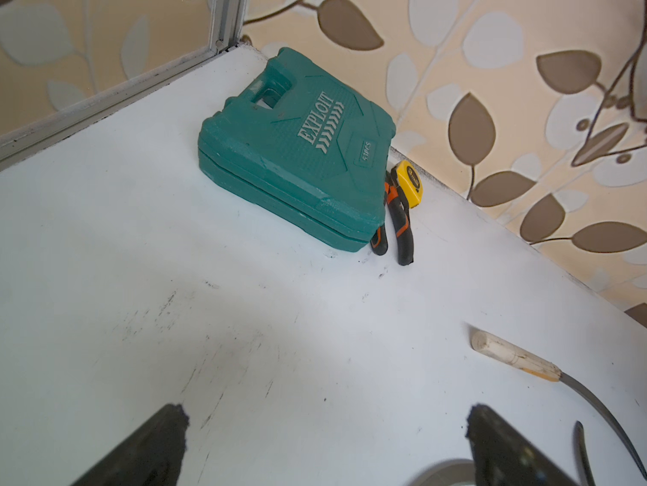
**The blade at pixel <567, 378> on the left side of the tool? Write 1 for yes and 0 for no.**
0

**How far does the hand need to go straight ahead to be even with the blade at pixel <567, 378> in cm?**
21 cm

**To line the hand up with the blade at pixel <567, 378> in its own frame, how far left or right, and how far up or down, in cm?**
right by 32 cm; down by 23 cm

